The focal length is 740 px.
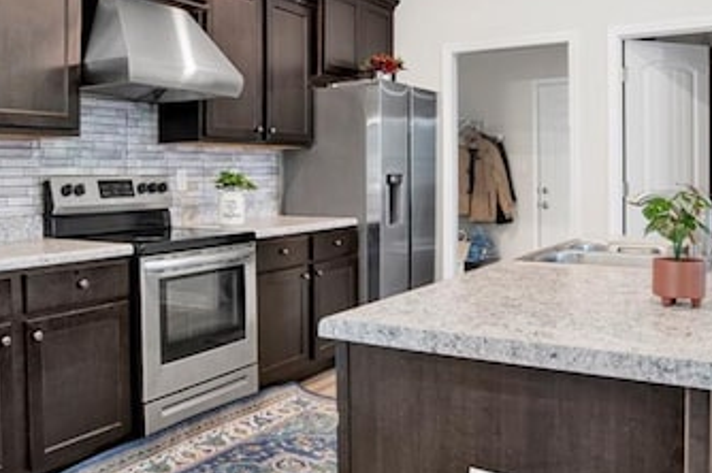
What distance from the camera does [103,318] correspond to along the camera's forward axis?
2.72 metres

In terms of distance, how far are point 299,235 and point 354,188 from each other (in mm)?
649

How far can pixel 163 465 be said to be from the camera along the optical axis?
109 inches

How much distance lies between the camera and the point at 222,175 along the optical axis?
3.83 metres

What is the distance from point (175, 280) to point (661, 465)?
220 cm

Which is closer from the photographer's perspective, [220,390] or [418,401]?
[418,401]

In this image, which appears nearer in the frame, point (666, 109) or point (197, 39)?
point (197, 39)

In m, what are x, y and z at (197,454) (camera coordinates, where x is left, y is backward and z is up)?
(0.62, -2.90, -0.84)

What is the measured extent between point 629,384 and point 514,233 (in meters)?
6.18

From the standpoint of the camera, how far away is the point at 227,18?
151 inches

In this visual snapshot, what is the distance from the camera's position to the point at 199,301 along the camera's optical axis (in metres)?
3.19

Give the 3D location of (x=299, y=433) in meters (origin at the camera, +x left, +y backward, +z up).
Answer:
(0.25, -3.17, -0.82)

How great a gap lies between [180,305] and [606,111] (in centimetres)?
292

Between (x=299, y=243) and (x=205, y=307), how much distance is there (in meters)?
0.79

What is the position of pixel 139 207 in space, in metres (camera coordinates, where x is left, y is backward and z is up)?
(1.06, -3.56, 0.14)

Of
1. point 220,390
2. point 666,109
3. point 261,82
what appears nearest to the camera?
point 220,390

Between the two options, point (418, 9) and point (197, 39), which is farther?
point (418, 9)

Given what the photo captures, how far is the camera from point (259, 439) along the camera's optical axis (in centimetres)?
308

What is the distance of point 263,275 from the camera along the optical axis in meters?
3.63

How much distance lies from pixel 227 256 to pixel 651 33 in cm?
291

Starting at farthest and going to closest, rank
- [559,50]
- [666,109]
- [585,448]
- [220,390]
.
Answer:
[559,50], [666,109], [220,390], [585,448]

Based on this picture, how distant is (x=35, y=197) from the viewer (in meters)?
3.08

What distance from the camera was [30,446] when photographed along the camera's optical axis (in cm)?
247
